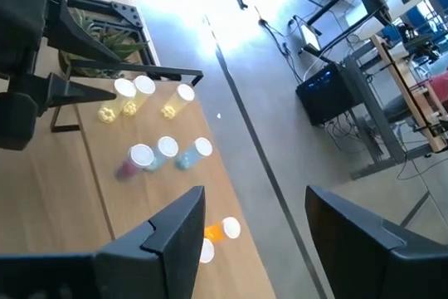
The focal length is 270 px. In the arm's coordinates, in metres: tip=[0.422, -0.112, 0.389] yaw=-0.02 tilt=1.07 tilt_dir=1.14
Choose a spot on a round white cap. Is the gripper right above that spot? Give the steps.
Round white cap: at (167, 144)
Going straight down, the gripper lands at: (75, 283)
Gap right in the image ~ 0.023 m
Gap up in the image ~ 0.132 m
Image right, in the arm's axes = (cos(yaw), sin(yaw)) = (cos(-0.02), sin(-0.02)) = (1.000, -0.020)
Image up, in the arm's axes = (-sin(yaw), cos(yaw)) = (0.020, 1.000)
Move = gap right * image right + gap up * image up = 0.023 * (1.000, -0.020) + 0.132 * (0.020, 1.000) = (0.026, 0.132) m
Goal = tip + move = (0.422, -0.112) + (0.026, 0.132) = (0.448, 0.020) m
Distance to move = sqrt(0.026**2 + 0.132**2) = 0.135 m
Lined up (within 0.02 m)? 0.135 >= 0.02, so no
